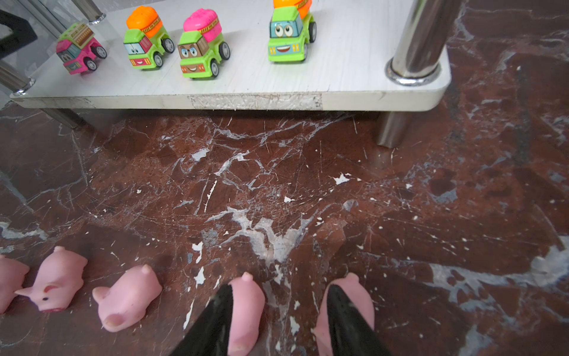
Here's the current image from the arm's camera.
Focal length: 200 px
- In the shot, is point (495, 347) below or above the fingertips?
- Point (495, 347) appears below the fingertips in the shot.
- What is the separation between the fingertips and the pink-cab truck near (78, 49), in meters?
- About 0.328 meters.
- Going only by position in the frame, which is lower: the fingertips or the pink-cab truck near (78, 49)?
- In the frame, the fingertips appear lower than the pink-cab truck near (78, 49).
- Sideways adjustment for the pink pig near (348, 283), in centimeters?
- Best guess: 4.4 centimeters right.
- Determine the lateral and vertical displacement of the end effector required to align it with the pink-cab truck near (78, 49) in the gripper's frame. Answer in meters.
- You'd move 0.226 meters left and 0.109 meters up.
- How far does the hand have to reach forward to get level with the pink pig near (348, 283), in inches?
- Estimated 0.7 inches.
